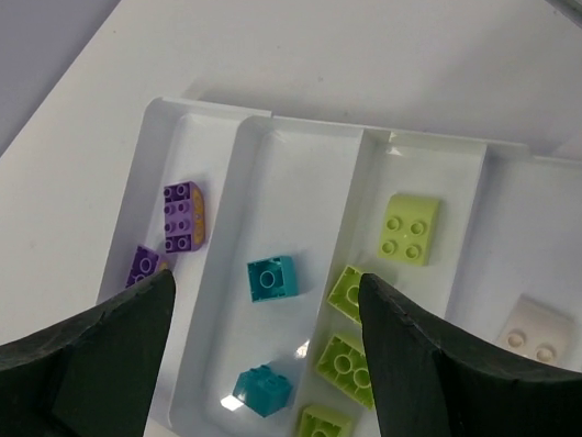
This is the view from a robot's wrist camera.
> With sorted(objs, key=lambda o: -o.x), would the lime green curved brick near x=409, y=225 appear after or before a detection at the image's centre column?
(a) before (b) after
a
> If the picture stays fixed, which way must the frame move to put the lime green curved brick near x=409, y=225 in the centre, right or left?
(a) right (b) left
a
